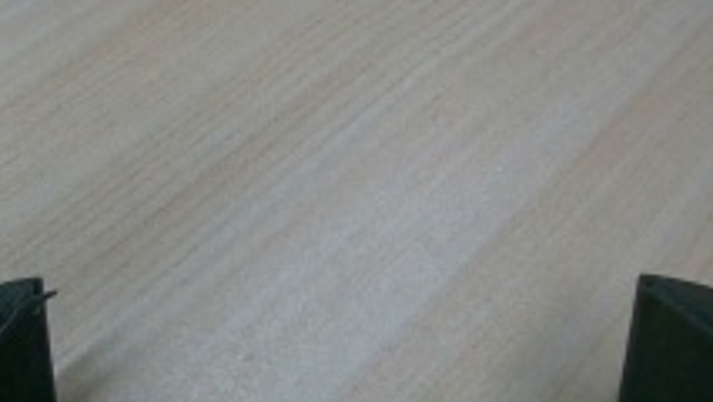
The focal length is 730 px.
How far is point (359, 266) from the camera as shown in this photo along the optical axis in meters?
0.116

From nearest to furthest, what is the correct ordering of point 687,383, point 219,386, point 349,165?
point 687,383 < point 219,386 < point 349,165

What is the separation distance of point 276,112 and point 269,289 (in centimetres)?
3.6

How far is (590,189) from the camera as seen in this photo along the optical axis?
0.129m

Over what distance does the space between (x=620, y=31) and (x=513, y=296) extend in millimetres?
65

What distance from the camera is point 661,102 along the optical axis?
0.142m

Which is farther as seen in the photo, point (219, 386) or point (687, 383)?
point (219, 386)

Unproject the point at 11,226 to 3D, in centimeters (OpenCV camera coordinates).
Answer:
(-5.7, 0.4, 11.4)

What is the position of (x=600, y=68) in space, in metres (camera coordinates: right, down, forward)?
(0.046, -0.025, 0.145)

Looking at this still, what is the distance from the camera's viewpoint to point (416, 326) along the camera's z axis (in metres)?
0.112

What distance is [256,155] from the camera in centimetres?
12.6

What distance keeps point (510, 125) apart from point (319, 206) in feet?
0.127

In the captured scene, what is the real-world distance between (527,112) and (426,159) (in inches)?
0.87

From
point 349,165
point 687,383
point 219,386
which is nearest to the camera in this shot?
point 687,383

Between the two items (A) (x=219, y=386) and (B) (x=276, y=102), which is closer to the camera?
(A) (x=219, y=386)

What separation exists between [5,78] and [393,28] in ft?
0.244

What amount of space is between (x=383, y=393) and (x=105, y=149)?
6.3 centimetres

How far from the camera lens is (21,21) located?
13.9 cm

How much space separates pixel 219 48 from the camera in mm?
140

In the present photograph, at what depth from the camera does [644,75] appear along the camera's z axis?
14.5cm

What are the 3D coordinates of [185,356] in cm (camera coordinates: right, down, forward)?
(-2.5, 2.3, 10.5)

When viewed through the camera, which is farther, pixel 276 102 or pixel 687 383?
pixel 276 102

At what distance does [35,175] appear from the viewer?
0.120m
